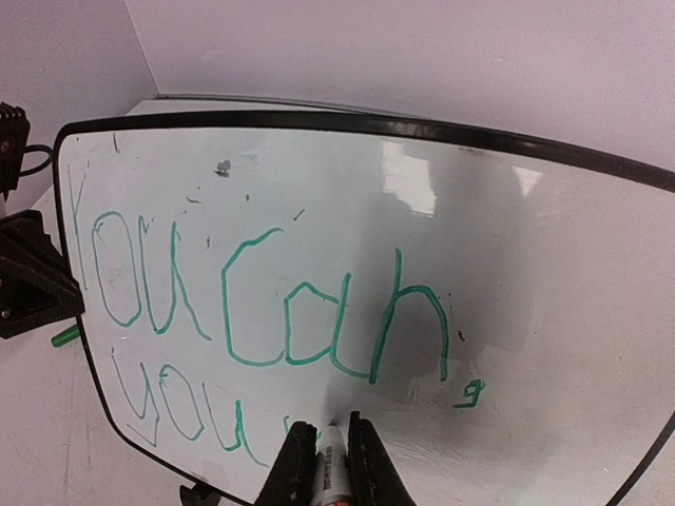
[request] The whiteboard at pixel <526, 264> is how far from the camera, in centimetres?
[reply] ~9.1 centimetres.
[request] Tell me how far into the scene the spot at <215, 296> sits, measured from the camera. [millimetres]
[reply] ~133 millimetres.
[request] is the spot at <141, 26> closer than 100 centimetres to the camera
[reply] Yes.
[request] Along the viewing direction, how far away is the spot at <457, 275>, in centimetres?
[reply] ~9.9 centimetres.
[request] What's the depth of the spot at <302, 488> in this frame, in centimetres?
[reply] ~6.3 centimetres.
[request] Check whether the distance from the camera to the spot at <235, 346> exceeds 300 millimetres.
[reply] No.
